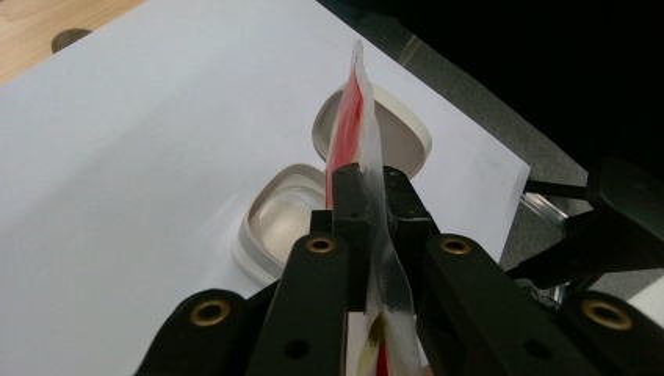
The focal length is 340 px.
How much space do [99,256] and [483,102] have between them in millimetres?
1439

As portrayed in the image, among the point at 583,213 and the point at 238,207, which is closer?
the point at 238,207

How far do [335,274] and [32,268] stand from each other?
301 millimetres

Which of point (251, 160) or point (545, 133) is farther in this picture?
point (545, 133)

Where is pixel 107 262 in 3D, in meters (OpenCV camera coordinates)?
(-0.183, 0.060, 0.274)

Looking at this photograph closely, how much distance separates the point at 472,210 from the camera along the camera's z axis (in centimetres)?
41.2

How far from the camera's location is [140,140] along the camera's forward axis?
0.318m

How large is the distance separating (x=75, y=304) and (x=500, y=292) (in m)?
0.308

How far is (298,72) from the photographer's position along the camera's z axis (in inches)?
15.90

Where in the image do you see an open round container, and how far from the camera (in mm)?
(285, 220), 336 mm

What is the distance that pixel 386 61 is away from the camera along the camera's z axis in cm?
45.5

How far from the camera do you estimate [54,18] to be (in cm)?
35.5

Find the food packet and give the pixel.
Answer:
(360, 118)

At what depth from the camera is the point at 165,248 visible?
292mm

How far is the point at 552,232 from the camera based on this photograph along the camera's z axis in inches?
50.59

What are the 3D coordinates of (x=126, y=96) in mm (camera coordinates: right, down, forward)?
(-200, -89, 328)

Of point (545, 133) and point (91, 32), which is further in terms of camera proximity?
point (545, 133)

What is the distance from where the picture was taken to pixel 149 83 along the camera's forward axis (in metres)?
0.341

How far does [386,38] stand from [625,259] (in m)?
1.116
